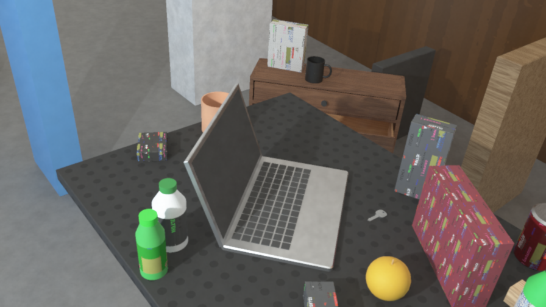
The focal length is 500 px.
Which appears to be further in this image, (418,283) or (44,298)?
(44,298)

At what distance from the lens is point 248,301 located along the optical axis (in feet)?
2.759

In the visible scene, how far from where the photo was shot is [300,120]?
135.2 cm

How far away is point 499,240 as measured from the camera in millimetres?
776

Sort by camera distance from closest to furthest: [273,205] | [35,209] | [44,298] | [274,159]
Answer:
[273,205] → [274,159] → [44,298] → [35,209]

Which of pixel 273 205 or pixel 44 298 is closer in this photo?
pixel 273 205

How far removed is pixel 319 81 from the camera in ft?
7.230

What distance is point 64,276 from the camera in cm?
198.9

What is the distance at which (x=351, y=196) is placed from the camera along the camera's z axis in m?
1.091

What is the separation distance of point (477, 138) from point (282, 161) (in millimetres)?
1230

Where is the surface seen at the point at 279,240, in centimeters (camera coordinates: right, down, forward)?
(1.2, 16.4, 94.7)

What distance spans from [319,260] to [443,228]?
0.226 metres

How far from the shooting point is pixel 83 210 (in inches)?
40.39

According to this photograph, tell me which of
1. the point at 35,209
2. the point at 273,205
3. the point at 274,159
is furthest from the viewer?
the point at 35,209

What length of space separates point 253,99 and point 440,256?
1.513 m

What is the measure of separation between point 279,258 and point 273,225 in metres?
0.086

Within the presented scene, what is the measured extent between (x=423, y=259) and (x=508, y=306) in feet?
0.524

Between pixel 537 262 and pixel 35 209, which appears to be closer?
pixel 537 262

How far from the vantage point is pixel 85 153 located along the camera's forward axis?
8.819 ft

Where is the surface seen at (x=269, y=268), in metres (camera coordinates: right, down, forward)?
(-0.007, 0.207, 0.905)

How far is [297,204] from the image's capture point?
1038 mm

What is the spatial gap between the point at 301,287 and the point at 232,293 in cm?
12.1

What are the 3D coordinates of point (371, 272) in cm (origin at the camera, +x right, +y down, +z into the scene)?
(16.5, 20.0, 84.1)
